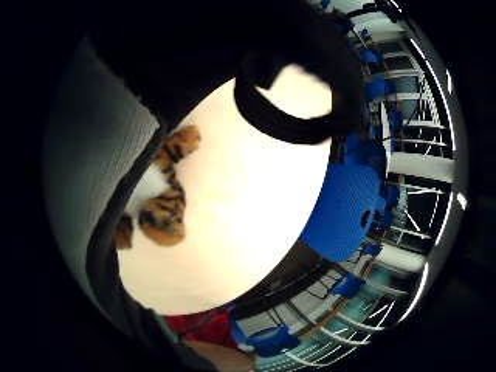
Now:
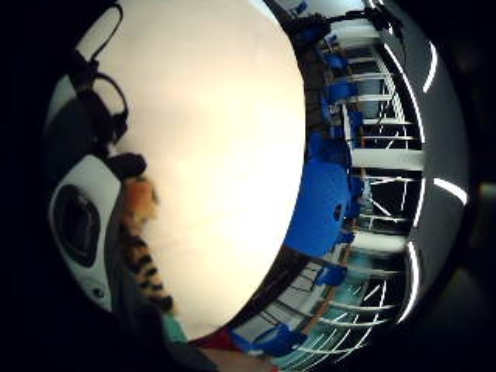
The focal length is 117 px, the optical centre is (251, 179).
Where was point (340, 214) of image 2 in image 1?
[367, 221]
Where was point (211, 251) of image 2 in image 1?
[231, 226]
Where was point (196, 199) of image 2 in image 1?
[224, 183]
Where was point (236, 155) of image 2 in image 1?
[258, 152]
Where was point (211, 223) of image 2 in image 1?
[234, 203]
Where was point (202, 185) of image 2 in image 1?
[230, 173]
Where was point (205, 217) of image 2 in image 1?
[230, 198]
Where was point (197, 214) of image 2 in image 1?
[224, 194]
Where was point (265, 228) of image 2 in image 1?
[282, 218]
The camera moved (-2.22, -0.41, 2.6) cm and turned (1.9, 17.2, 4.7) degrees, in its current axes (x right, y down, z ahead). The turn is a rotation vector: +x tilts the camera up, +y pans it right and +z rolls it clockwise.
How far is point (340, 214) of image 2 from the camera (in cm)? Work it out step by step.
Match in image 1: (367, 221)
Lens distortion: too large to triangulate
Estimated depth ≈ 44.2 cm
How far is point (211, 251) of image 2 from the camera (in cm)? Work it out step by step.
Match in image 1: (231, 226)
Lens distortion: too large to triangulate
Estimated depth ≈ 10.8 cm
